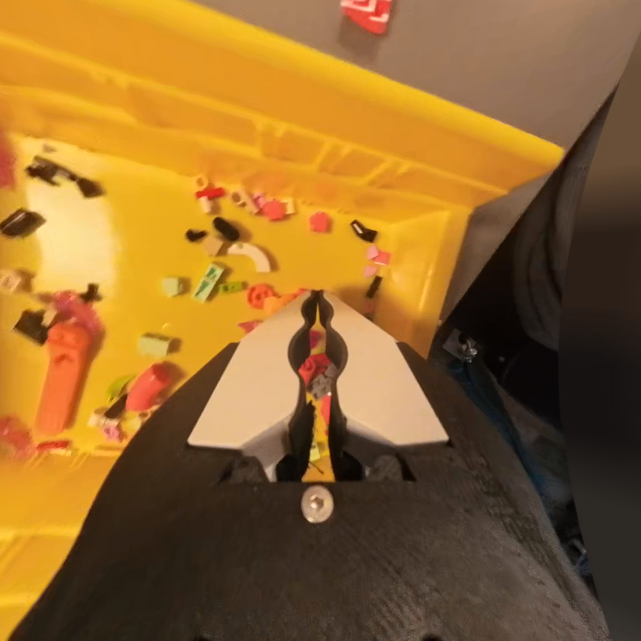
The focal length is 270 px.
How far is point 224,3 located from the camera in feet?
0.45

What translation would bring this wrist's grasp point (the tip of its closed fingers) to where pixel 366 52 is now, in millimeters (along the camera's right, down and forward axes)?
(26, -138, 1)

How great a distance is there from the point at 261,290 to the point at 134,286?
2.87 inches

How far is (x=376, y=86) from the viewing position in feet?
0.22

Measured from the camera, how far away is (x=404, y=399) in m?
0.08

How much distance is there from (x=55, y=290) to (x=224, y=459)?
0.16 m

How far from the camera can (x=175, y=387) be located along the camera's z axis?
177 mm

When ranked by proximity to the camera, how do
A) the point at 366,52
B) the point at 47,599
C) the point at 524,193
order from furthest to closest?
the point at 524,193 > the point at 366,52 > the point at 47,599

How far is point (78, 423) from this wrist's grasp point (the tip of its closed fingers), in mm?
175

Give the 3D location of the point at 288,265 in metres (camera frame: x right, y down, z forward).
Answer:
(-0.021, -0.035, 0.172)

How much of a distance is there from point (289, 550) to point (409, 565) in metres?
0.02

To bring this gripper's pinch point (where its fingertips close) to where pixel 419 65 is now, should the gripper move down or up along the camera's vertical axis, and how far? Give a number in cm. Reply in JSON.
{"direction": "up", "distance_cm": 13.7}

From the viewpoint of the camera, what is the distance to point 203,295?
163 mm

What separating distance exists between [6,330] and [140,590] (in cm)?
18.9

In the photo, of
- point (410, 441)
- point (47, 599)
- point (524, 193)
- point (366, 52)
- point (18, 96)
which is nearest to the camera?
point (47, 599)

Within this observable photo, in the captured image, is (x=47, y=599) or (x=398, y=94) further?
(x=398, y=94)

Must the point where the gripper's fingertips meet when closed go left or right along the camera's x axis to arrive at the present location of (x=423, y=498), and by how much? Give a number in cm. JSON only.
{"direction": "right", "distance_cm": 1.9}

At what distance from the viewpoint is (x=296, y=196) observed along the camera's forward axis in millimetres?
154

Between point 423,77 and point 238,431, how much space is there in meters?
0.21

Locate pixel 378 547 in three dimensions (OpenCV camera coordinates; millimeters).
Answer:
(10, 38, 45)

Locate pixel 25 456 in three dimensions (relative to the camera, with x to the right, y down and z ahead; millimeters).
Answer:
(-183, 84, 167)

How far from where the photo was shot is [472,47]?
0.16 meters

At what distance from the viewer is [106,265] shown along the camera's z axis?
0.15m

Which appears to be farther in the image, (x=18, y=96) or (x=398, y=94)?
(x=18, y=96)

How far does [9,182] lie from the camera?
5.31 inches

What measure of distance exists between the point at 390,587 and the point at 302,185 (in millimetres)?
147

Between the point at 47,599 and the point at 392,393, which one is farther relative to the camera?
the point at 392,393
